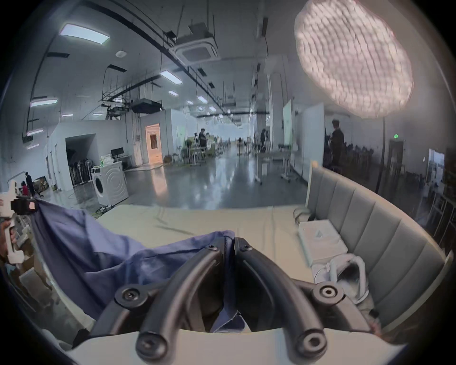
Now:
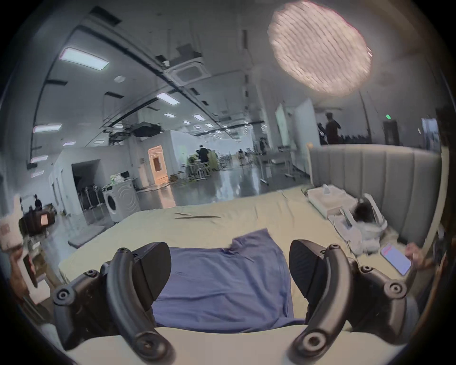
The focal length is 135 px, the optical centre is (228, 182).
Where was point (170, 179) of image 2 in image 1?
[164, 160]
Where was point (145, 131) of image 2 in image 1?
[144, 108]
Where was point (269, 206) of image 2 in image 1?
[253, 231]
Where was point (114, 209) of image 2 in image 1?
[101, 192]
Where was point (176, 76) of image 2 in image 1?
[182, 55]
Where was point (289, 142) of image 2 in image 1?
[291, 142]
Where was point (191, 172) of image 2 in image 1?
[186, 155]
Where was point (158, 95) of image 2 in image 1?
[162, 73]
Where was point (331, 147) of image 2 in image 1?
[340, 178]
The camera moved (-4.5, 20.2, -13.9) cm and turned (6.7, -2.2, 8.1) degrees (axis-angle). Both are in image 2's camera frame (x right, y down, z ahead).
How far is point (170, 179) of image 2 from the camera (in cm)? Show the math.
Same point in image 1: (164, 160)
Lens distortion: too large to triangulate
Depth ≈ 676.1 cm
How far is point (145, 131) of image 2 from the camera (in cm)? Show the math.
Same point in image 1: (144, 108)
Lens distortion: too large to triangulate
Depth ≈ 597.3 cm
